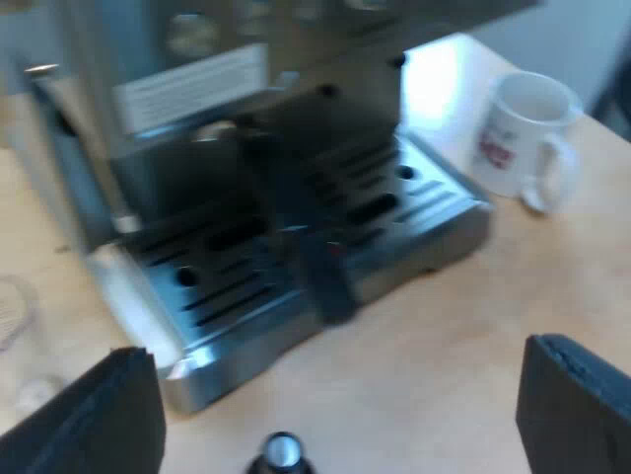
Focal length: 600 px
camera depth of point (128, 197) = 419 millimetres
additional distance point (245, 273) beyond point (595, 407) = 353 millimetres
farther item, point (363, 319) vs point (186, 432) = point (363, 319)
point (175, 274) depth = 437 millimetres
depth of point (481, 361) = 476 millimetres
